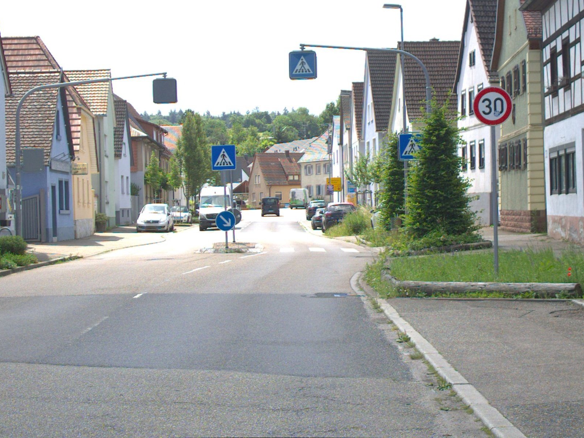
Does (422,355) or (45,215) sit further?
(45,215)

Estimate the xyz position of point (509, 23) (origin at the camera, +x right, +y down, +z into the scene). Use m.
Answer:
(8.40, -7.50, 48.34)

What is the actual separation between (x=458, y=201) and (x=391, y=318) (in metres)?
18.0

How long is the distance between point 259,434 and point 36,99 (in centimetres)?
3519

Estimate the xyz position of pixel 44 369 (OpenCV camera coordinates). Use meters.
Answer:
(-2.22, 1.34, 11.18)

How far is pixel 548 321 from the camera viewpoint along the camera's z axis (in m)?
14.9

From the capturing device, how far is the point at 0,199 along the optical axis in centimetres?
3947

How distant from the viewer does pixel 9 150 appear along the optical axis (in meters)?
40.7

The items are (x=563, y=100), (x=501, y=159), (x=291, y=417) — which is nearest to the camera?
(x=291, y=417)

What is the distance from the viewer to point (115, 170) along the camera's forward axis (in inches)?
2866

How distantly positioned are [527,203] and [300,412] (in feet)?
122

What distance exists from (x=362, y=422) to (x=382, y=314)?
823cm

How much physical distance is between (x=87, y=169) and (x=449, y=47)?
3022 cm

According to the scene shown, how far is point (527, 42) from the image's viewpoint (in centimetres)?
4519

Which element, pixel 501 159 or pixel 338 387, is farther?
pixel 501 159

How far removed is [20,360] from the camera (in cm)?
1183

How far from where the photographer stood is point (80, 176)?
5310 centimetres

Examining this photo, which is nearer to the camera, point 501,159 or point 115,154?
point 501,159

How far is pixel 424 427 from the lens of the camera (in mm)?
8599

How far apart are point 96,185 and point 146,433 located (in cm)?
5255

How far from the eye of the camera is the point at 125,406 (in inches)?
364

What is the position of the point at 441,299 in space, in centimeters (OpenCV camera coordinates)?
(221, 117, 1852)

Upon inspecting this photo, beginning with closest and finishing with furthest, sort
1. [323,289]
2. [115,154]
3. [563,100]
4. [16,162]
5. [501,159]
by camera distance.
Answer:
[323,289], [563,100], [16,162], [501,159], [115,154]
